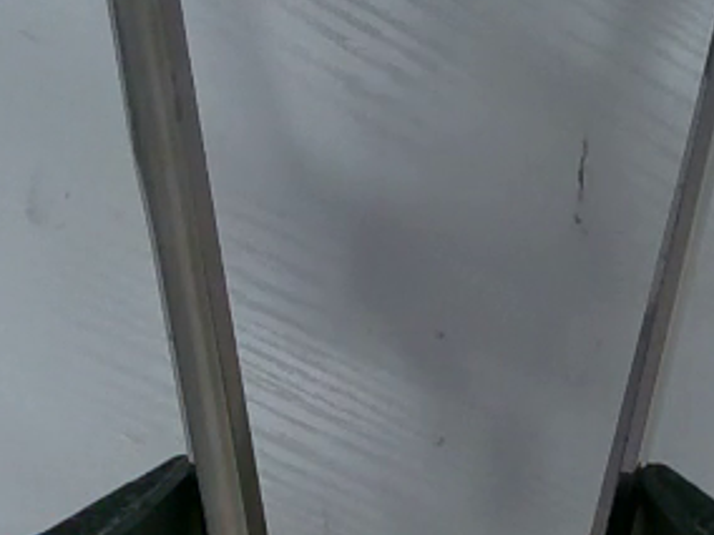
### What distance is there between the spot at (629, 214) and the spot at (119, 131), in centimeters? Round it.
10 centimeters

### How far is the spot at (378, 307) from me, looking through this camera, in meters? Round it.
0.20 meters

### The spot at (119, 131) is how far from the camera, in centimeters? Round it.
20 centimeters

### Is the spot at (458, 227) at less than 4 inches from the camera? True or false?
false

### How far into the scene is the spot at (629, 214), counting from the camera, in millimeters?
188 millimeters

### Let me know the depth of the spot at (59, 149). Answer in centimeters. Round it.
20 centimeters

